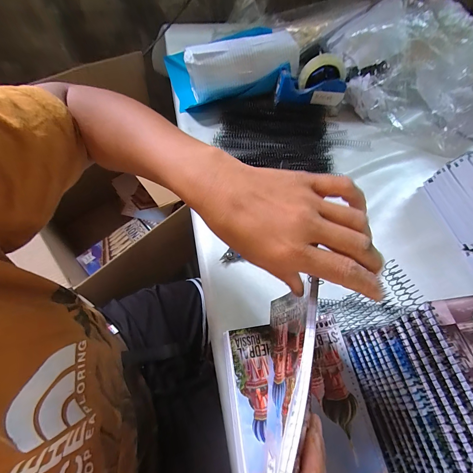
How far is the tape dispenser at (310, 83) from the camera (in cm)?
57.5
